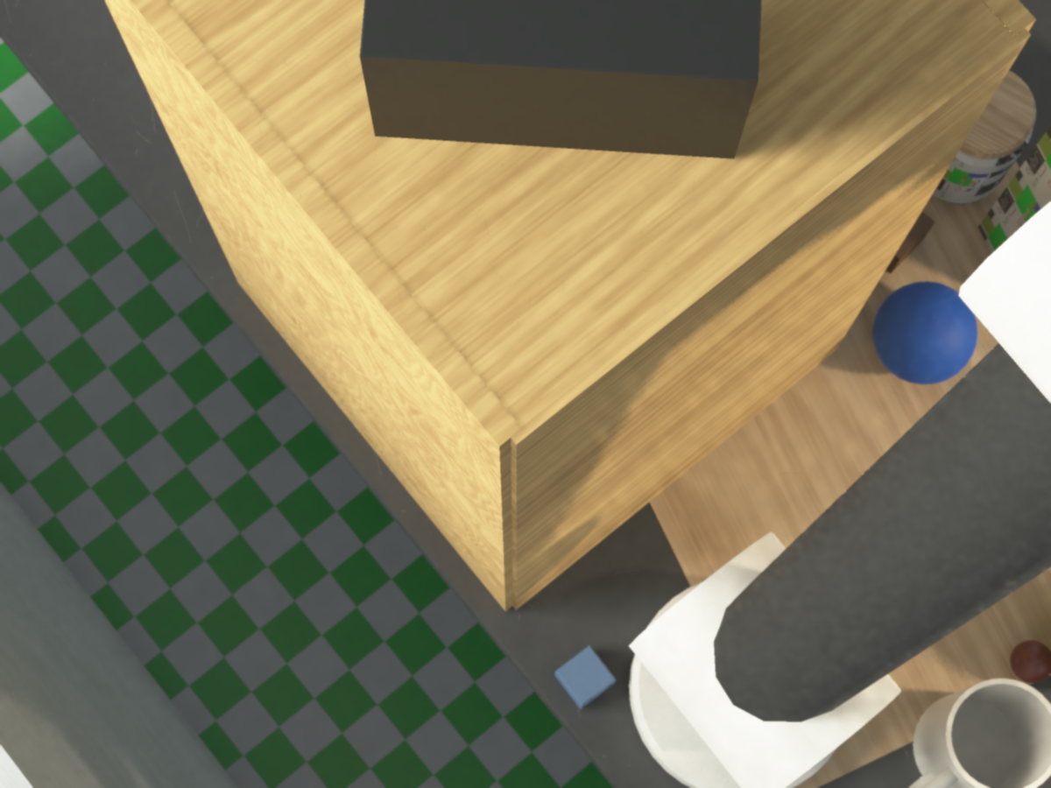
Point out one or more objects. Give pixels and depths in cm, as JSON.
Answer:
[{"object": "ball", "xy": [924, 333], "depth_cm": 132.0}]

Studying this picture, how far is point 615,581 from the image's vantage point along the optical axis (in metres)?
1.350

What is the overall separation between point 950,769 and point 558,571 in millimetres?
270

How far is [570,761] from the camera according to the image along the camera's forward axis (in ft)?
6.761

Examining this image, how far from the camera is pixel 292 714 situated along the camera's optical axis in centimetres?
207.0

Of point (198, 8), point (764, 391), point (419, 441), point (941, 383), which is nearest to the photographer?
point (198, 8)

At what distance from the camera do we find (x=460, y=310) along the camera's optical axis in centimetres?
83.3

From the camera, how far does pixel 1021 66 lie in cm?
142.9

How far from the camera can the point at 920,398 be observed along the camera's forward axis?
137.7 cm

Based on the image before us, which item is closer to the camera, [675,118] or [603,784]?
[675,118]

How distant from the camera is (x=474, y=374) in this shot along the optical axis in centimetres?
82.7

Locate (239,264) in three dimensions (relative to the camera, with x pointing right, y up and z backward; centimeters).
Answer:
(-17.5, 7.9, -128.6)

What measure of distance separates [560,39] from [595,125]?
61mm

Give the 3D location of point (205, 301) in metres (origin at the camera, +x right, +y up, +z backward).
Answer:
(-0.329, 0.095, -2.162)

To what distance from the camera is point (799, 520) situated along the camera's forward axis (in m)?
1.359

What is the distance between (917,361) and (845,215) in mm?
423

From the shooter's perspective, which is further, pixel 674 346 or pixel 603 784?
pixel 603 784

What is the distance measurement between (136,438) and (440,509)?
0.954m
